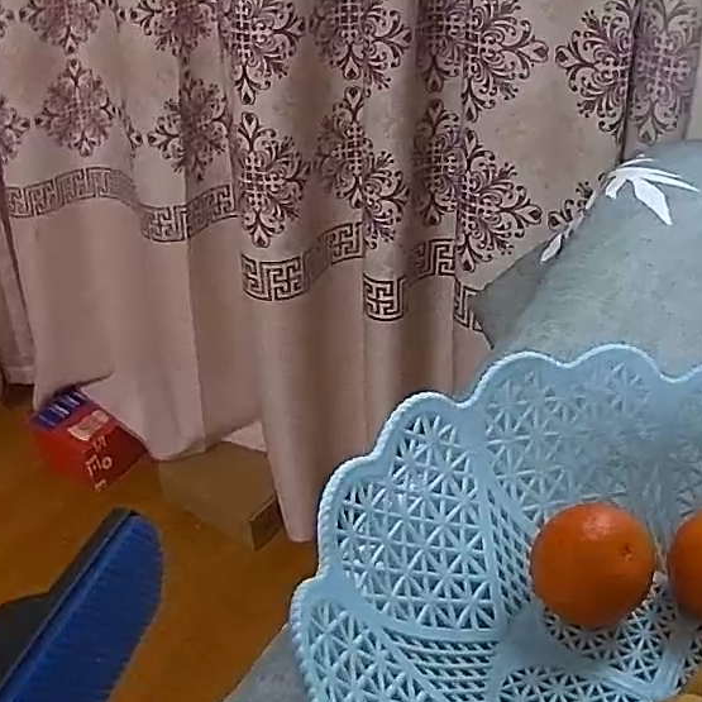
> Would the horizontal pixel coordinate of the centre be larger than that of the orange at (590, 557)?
No.
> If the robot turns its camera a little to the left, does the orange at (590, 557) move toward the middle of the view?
No.
